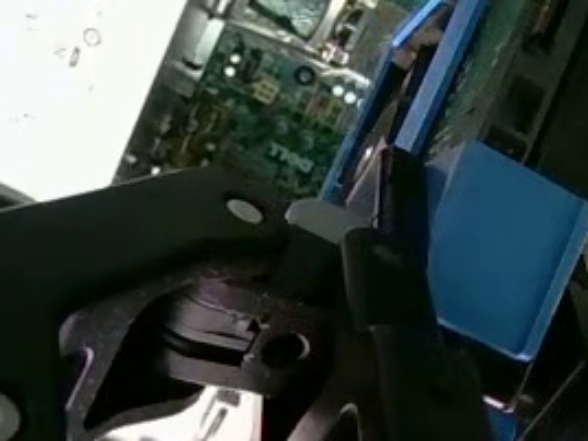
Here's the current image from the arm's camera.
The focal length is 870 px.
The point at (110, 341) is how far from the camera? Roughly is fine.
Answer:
4 inches
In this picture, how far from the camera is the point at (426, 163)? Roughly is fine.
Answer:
6 inches
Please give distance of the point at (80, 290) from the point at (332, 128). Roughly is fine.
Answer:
16 inches
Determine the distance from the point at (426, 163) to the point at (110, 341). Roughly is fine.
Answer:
3 inches
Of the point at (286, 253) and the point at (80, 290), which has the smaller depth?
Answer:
the point at (80, 290)
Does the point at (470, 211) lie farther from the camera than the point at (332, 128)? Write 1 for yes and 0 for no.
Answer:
0
